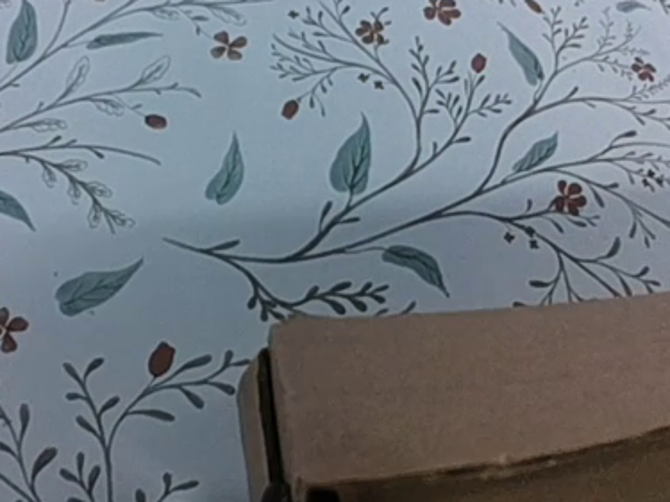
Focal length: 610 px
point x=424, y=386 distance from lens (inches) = 3.5
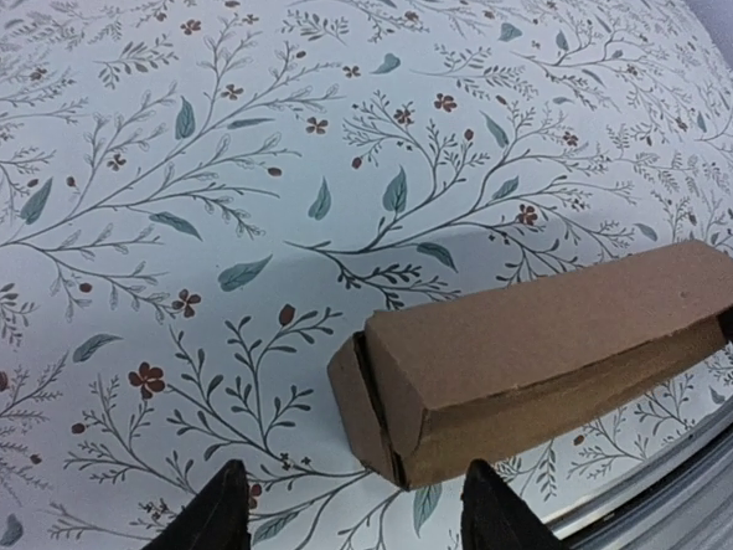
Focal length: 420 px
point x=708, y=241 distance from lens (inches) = 11.7
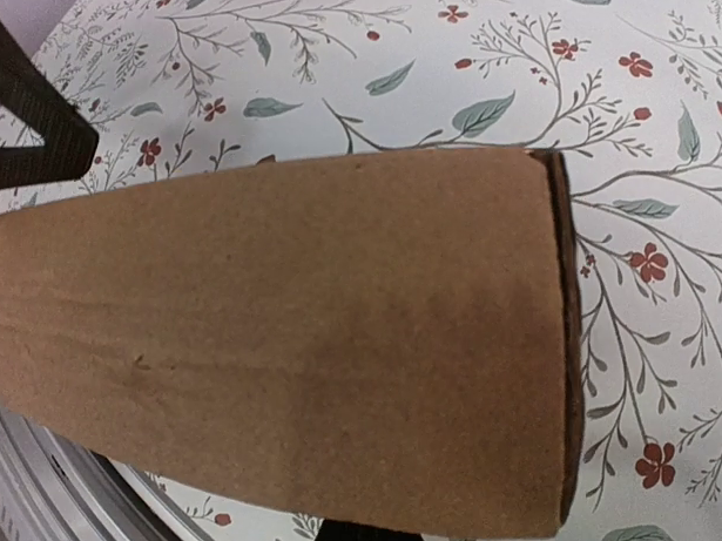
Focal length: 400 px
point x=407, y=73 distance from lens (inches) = 6.5
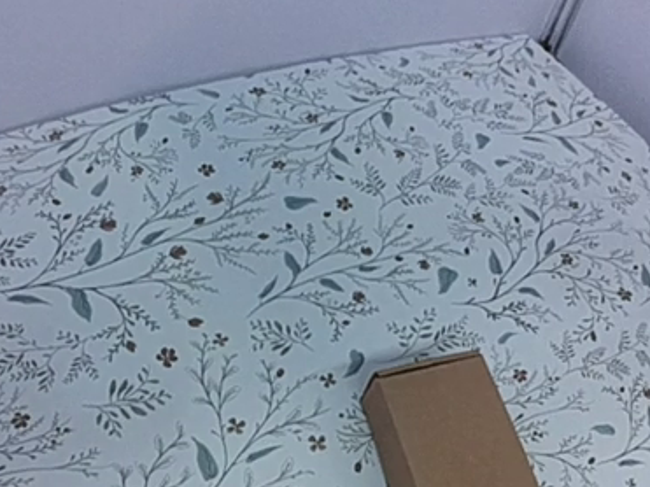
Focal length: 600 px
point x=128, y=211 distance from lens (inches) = 21.4
